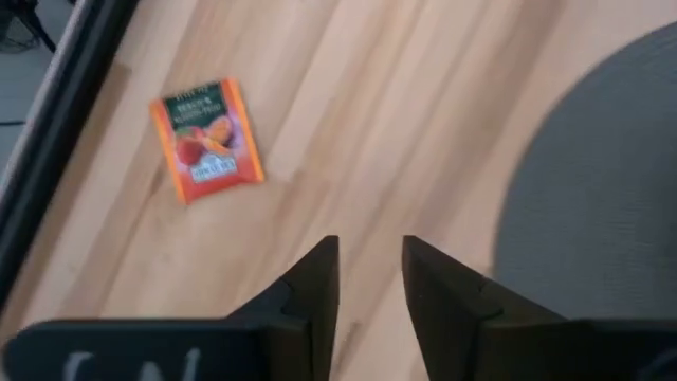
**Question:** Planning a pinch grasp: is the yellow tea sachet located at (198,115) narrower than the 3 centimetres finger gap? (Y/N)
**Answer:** N

